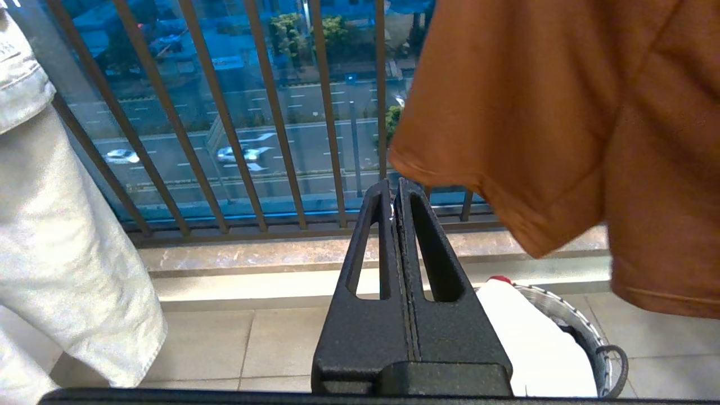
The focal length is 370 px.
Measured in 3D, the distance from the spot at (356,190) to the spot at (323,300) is 362 millimeters.
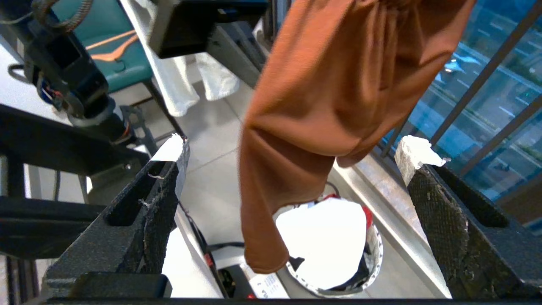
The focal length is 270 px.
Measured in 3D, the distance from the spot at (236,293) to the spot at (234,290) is 17 millimeters.
